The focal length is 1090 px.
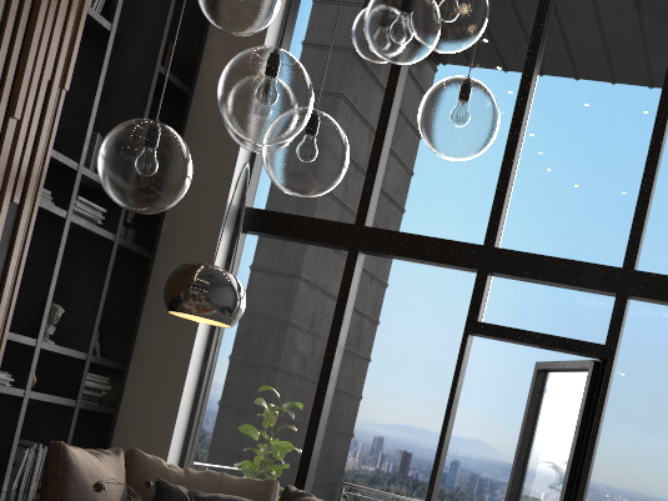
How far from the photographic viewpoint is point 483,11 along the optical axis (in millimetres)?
2978

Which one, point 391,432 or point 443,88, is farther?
point 391,432

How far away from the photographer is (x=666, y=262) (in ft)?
21.1

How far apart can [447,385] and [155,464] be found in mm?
2096

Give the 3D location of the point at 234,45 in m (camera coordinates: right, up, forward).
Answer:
(-0.64, 1.30, 7.47)

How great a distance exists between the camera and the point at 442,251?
6.81 m

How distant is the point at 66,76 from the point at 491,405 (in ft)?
63.4

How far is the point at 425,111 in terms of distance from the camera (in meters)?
3.20

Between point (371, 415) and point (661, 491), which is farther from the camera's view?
point (371, 415)

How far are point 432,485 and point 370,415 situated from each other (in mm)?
634

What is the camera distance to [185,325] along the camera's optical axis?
7.11m

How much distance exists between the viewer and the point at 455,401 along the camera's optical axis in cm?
658

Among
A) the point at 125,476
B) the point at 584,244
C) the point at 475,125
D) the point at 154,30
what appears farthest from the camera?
the point at 154,30

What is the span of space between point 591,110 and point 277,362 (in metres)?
2.52

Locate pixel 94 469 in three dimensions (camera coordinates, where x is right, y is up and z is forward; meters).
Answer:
(-1.05, -0.96, 4.78)

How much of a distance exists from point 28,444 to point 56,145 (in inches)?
68.5

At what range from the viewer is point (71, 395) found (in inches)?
264

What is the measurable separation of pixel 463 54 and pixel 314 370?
2.22 meters

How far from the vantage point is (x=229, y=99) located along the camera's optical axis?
2.75 m

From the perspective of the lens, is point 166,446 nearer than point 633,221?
No

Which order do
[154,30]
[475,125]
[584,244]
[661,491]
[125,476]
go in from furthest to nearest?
1. [154,30]
2. [584,244]
3. [661,491]
4. [125,476]
5. [475,125]

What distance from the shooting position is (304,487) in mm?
6739

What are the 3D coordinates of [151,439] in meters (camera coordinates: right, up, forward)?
(-1.17, -1.21, 7.00)
